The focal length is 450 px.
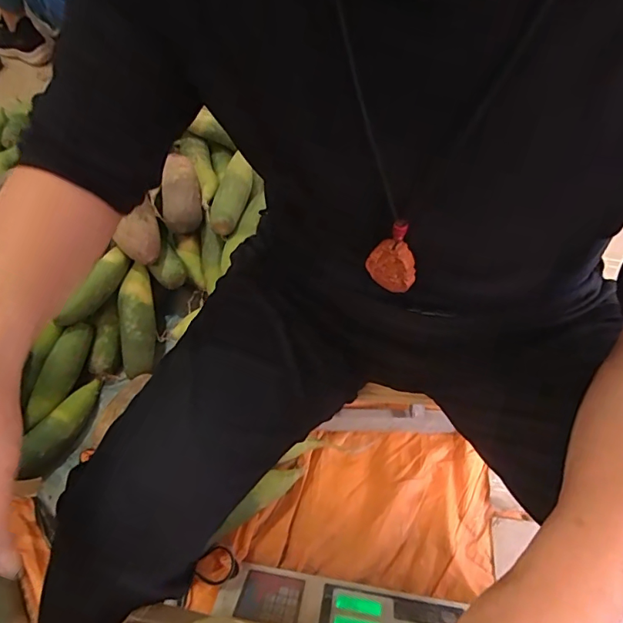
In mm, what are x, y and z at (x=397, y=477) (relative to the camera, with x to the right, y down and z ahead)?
(128, 247, 669)

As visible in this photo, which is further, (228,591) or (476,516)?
(476,516)

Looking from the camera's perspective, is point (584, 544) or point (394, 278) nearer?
point (584, 544)

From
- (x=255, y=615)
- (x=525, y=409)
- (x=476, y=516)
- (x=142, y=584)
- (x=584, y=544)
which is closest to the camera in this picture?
(x=584, y=544)

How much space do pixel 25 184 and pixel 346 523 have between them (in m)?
0.58

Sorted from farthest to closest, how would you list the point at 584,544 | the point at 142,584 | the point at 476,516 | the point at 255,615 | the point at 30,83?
the point at 30,83 > the point at 476,516 > the point at 255,615 > the point at 142,584 > the point at 584,544

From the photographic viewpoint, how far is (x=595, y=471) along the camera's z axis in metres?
0.27

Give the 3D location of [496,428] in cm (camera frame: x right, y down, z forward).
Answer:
(16.7, 10.6, 41.1)

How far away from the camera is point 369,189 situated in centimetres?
28.6

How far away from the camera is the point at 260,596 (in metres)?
0.57

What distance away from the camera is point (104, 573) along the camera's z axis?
0.976 feet

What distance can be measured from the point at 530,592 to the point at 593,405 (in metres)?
0.12

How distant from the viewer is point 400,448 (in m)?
0.70

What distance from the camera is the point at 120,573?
0.30 meters

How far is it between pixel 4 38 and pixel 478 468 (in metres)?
1.75

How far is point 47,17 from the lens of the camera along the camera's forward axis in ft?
3.29

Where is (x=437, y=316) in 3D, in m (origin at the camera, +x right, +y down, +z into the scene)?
(0.101, 0.004, 0.364)

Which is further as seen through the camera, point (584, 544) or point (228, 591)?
point (228, 591)

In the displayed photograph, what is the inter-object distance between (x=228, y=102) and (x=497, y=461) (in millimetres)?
366

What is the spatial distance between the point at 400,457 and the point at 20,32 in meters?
1.51

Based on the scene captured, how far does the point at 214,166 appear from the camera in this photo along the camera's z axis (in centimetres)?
90.2

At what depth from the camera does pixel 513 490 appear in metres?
0.40

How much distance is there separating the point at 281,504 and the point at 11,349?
0.51 metres
